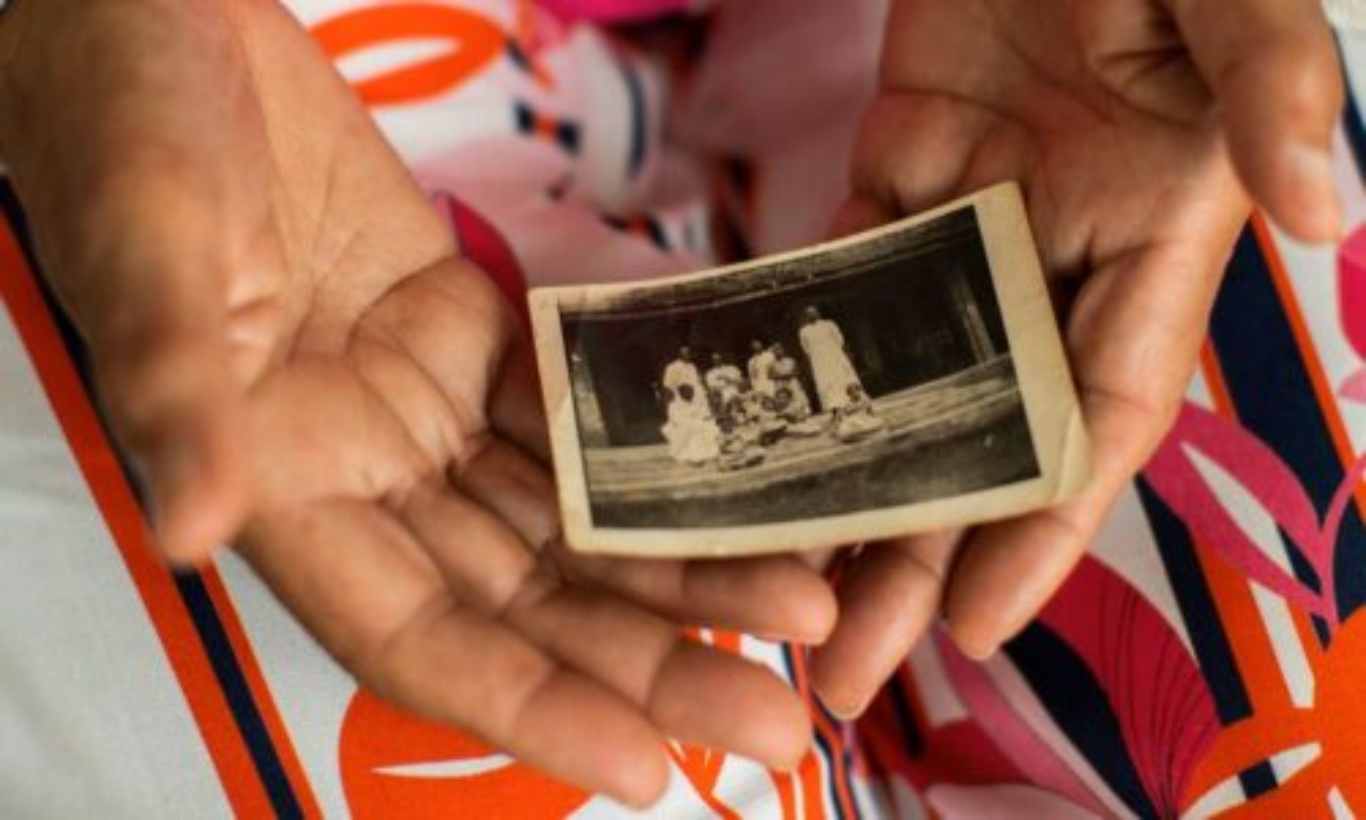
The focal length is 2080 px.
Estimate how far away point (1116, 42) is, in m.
0.423
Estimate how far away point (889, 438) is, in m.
0.416
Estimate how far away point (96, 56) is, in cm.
39.8
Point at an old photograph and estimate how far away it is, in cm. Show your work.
Position in the image: (801, 397)
Opposite edges: (555, 435), (1053, 359)
Apparent size = sqrt((1053 - 555)^2 + (435 - 359)^2) = 504 px
True size ≈ 10.3 cm
Depth = focal length * true size / apparent size = 2080 * 10.3 / 504 = 42.5 cm
